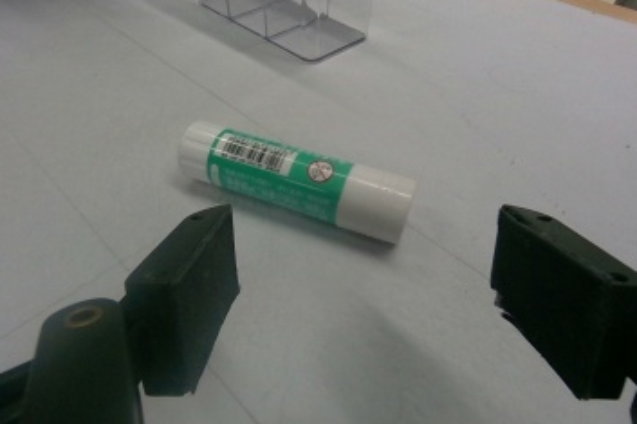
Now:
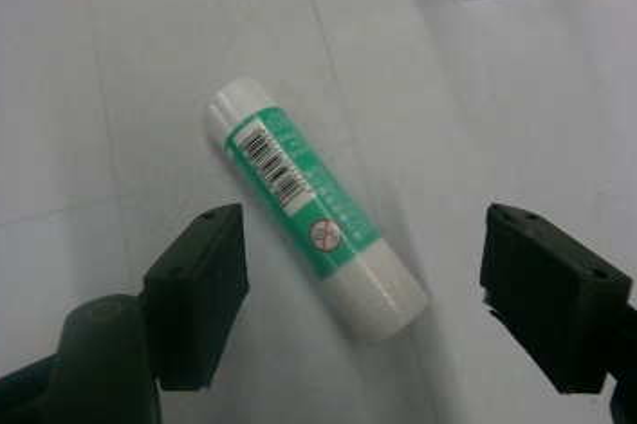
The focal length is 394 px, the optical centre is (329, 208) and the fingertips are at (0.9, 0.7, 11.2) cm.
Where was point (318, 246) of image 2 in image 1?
[319, 180]
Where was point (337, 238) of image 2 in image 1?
[330, 168]
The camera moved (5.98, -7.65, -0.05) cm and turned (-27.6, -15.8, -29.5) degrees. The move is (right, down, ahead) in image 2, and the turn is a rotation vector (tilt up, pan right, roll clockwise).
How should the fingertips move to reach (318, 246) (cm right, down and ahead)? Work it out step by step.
In image 1: (319, 180)
Lens distortion: small
With the camera's turn undone = (319, 180) rotated by (27.6, 15.8, 29.5) degrees = (509, -2)
Shift in y = -2 − 246 = -248 px
Pixels from centre = -2 − 208 = -210 px
Depth = (focal length × move down − pixels from centre × move ahead) ÷ shift = (394 × (-7.65) − (-210) × (-0.05)) ÷ (-248) = (-3014.1 − 10.5) ÷ (-248) = -3024.6 ÷ (-248) = 12.2 cm
Right of the camera = (x − centre x) × depth ÷ focal length = (318 − 329) × 12.2 ÷ 394 = -0.3 cm
Down from the camera = (y − centre y) × depth ÷ focal length = (246 − 208) × 12.2 ÷ 394 = 1.2 cm
Offset = (right, down, depth) − fingertips = (-0.3, 1.2, 12.2) − (0.9, 0.7, 11.2) = (-1.2, 0.5, 1.0) cm
Would the fingertips close on that exact spot? maybe
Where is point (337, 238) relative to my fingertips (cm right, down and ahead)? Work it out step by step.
In image 1: (330, 168)
Lens distortion: small
With the camera's turn undone = (330, 168) rotated by (27.6, 15.8, 29.5) degrees = (531, -11)
Shift in y = -11 − 238 = -249 px
Pixels from centre = -11 − 208 = -219 px
Depth = (focal length × move down − pixels from centre × move ahead) ÷ shift = (394 × (-7.65) − (-219) × (-0.05)) ÷ (-249) = (-3014.1 − 10.95) ÷ (-249) = -3025.05 ÷ (-249) = 12.1 cm
Right of the camera = (x − centre x) × depth ÷ focal length = (337 − 329) × 12.1 ÷ 394 = 0.2 cm
Down from the camera = (y − centre y) × depth ÷ focal length = (238 − 208) × 12.1 ÷ 394 = 0.9 cm
Offset = (right, down, depth) − fingertips = (0.2, 0.9, 12.1) − (0.9, 0.7, 11.2) = (-0.7, 0.2, 0.9) cm
Would the fingertips close on that exact spot? maybe
